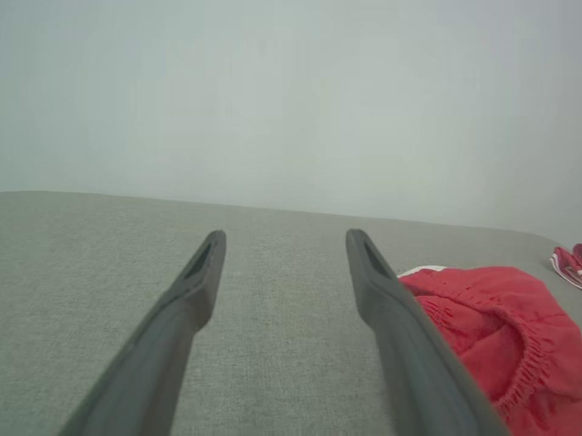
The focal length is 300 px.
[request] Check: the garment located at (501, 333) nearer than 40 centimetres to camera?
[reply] yep
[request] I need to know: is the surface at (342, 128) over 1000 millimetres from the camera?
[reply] nope
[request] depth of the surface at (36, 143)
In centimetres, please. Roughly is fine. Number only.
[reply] 51
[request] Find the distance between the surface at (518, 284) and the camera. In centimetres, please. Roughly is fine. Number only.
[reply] 24
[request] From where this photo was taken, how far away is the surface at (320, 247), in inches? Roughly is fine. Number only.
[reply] 15
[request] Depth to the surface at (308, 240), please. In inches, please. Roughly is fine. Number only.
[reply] 15
